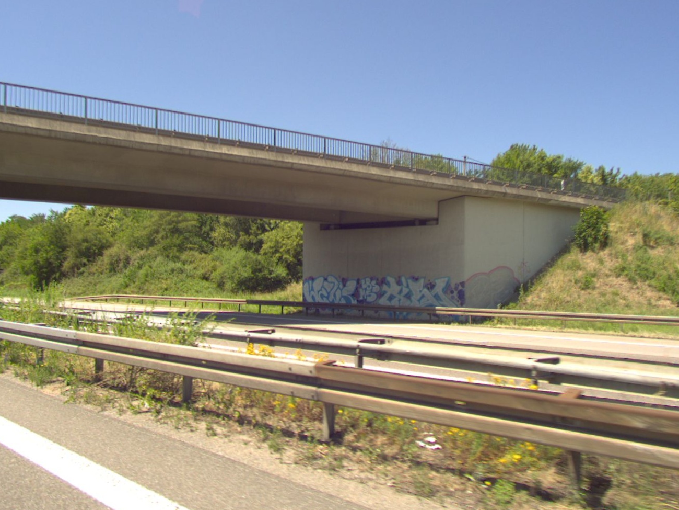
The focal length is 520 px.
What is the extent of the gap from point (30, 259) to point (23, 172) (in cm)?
5030

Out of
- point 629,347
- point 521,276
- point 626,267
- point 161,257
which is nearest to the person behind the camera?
point 629,347

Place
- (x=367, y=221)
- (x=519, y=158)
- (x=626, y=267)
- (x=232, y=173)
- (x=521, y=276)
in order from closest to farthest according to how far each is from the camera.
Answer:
(x=232, y=173) < (x=626, y=267) < (x=521, y=276) < (x=367, y=221) < (x=519, y=158)

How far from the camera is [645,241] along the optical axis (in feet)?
94.0

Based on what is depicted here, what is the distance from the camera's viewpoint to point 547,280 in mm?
28805

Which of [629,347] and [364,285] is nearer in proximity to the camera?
[629,347]

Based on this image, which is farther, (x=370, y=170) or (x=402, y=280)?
(x=402, y=280)

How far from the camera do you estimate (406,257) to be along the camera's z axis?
2965 centimetres

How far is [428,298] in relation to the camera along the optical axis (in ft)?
94.0

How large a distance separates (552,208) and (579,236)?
227 cm

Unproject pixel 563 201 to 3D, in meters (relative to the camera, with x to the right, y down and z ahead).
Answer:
(12.53, -2.93, 30.52)

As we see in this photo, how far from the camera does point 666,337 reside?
1903 centimetres

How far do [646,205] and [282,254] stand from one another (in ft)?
97.0

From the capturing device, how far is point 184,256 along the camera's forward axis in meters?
51.8

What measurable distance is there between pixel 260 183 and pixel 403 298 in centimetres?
1106

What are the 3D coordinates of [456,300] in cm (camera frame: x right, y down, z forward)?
(604, 231, 2766)

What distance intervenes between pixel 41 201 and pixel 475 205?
71.4 ft

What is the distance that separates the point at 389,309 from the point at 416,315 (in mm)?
1511

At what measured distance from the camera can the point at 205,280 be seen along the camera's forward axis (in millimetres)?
49648

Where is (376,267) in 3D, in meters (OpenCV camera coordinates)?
(2.13, 0.68, 30.74)

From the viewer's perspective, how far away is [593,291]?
2680 cm

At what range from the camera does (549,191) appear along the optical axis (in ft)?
99.8

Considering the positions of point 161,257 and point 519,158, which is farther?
point 519,158
